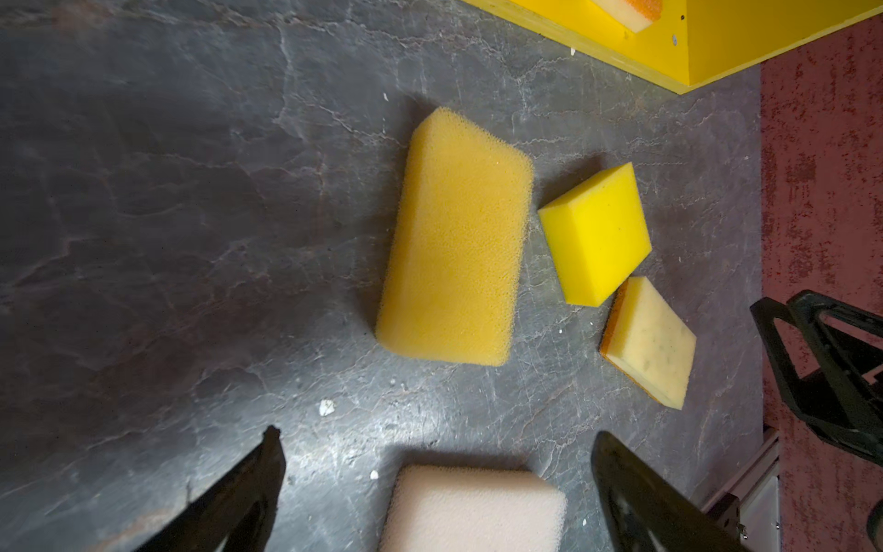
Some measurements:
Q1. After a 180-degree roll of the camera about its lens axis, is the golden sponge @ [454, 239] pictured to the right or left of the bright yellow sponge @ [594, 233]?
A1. Right

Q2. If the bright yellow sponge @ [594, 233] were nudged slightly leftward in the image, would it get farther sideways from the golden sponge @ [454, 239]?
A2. No

